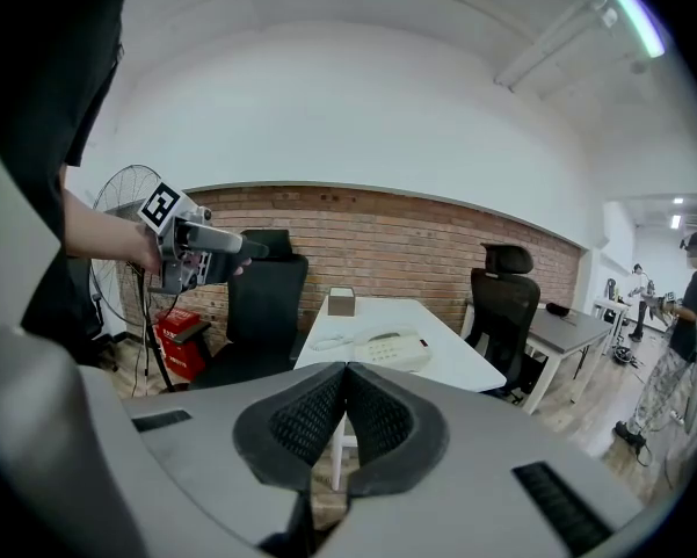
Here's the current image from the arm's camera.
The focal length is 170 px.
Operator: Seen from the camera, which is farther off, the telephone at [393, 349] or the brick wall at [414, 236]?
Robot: the brick wall
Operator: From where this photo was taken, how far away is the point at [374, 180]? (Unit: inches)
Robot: 37.1 inches
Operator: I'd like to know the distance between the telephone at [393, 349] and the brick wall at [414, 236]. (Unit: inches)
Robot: 35.1 inches
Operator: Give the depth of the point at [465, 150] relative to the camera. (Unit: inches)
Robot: 36.1 inches
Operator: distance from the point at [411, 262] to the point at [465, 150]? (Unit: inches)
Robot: 35.4 inches
